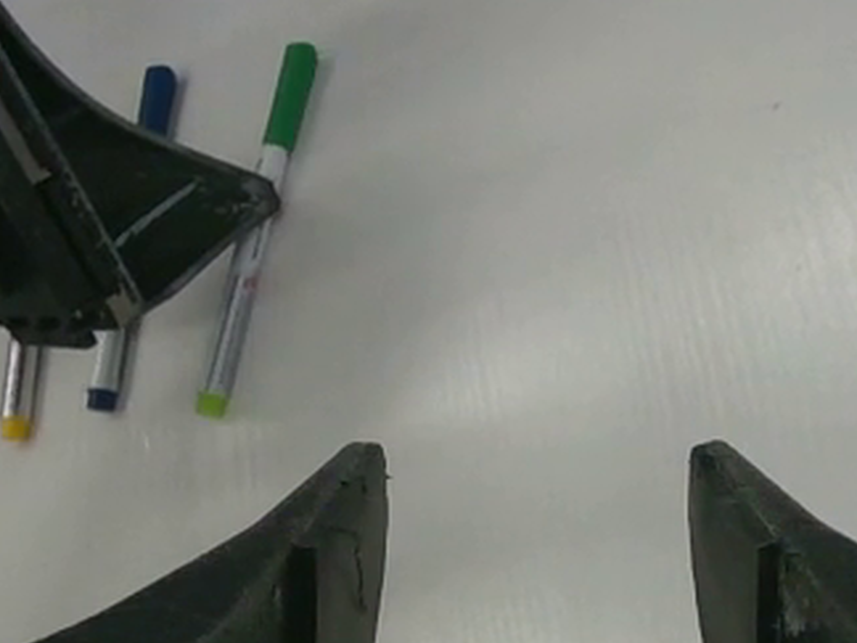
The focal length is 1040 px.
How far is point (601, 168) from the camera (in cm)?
33.7
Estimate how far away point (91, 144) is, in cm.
30.8
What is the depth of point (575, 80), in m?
0.350
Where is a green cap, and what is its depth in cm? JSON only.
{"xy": [294, 88], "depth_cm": 38.8}
